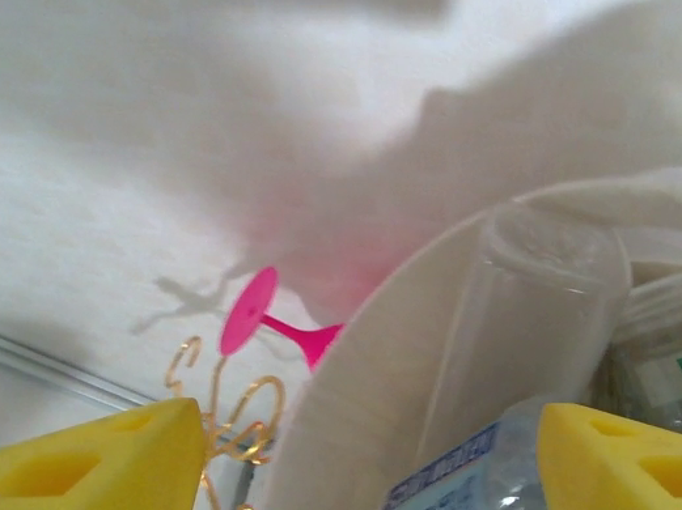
**Question:** camera to the binned bottles @ x=525, y=304 distance pls
Round it. Write numbers in words.
**Answer:** Twenty centimetres

**Question:** How far must the arm move sideways so the gripper is aligned with the binned bottles @ x=525, y=304? Round it. Write numbers in words.
**Answer:** Right: six centimetres

